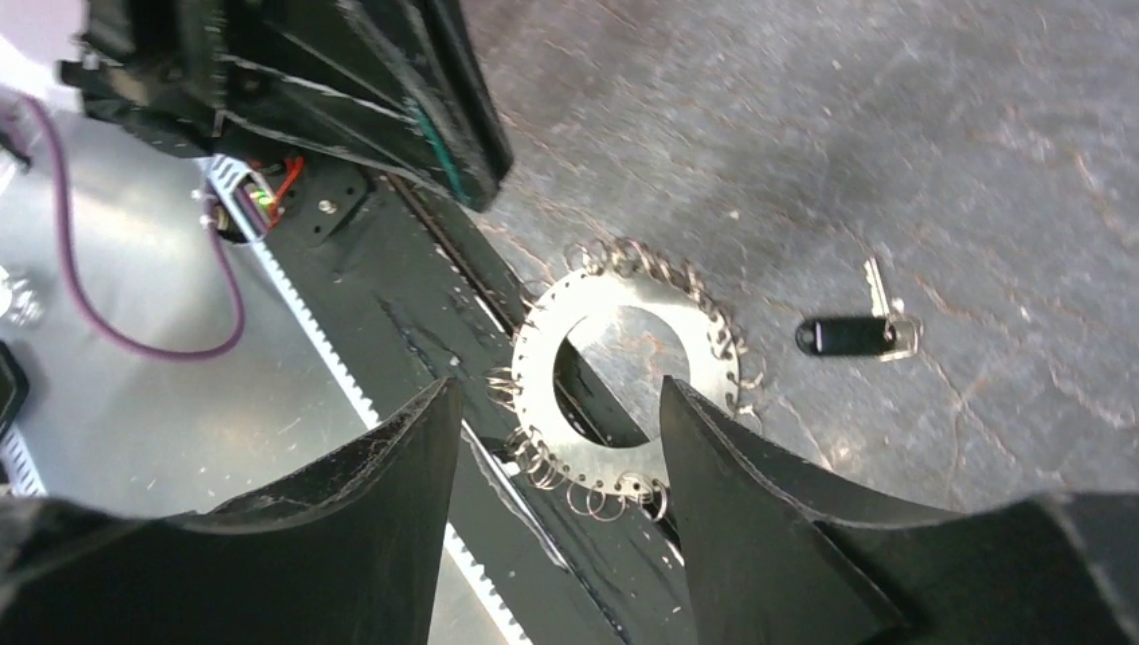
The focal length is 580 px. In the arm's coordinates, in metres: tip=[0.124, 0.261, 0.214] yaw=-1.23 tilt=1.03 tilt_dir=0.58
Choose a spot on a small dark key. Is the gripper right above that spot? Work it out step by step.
Small dark key: pixel (840, 335)
Spot straight below the gripper: (692, 384)
Offset right in the image ~ 0.079 m
Offset up in the image ~ 0.025 m
Image right, in the arm's axes = (cos(yaw), sin(yaw)) = (cos(-1.23), sin(-1.23)) = (0.334, -0.942)
Image up, in the arm's axes = (-sin(yaw), cos(yaw)) = (0.942, 0.334)
Move = offset right * image right + offset up * image up = 0.079 * (0.334, -0.942) + 0.025 * (0.942, 0.334) = (0.050, -0.066) m
Target = tip + move = (0.124, 0.261) + (0.050, -0.066) = (0.174, 0.195) m
Length of the move = sqrt(0.050**2 + (-0.066)**2) = 0.083 m
Lined up (within 0.02 m)? 0.083 >= 0.02, so no
